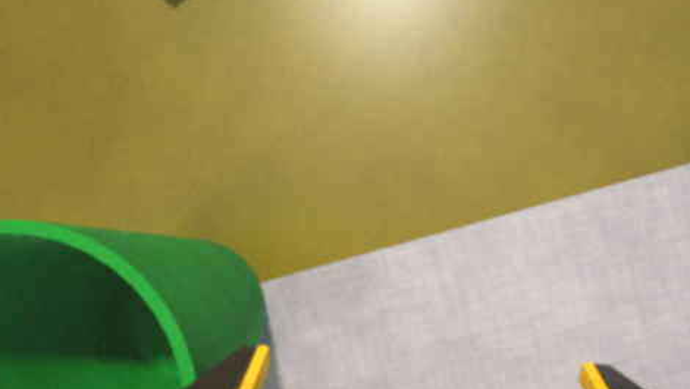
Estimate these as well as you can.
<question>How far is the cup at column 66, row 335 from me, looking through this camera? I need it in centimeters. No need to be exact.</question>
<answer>16 cm</answer>
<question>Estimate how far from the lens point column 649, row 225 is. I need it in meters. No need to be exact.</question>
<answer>0.16 m</answer>
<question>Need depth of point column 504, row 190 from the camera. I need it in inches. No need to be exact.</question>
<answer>7 in</answer>
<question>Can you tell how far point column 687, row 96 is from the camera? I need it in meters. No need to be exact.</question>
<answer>0.16 m</answer>
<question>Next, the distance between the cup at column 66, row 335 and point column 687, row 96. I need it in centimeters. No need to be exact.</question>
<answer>24 cm</answer>
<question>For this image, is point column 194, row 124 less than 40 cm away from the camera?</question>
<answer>yes</answer>
